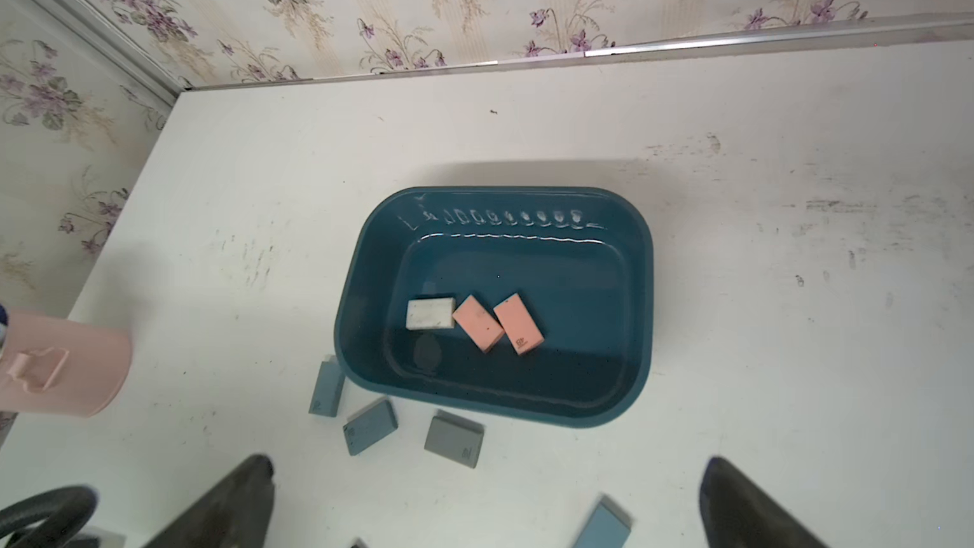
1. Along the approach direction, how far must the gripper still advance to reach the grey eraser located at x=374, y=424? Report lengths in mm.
201 mm.
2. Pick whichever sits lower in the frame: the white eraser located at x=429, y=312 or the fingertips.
The fingertips.
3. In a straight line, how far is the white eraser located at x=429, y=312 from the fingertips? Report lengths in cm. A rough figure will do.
30 cm.
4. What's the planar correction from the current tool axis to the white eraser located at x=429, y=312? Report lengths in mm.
Left 46 mm and down 144 mm.
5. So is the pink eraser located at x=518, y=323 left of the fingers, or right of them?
Right.
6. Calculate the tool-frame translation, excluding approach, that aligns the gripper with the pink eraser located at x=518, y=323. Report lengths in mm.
Right 32 mm and down 134 mm.
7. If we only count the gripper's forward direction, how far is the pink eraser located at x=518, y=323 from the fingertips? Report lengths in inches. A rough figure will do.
9 in.
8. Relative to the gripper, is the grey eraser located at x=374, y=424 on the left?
Yes.
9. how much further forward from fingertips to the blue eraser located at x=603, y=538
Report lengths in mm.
115 mm.
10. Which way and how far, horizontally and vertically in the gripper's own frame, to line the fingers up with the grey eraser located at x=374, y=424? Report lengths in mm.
Left 92 mm and down 212 mm.
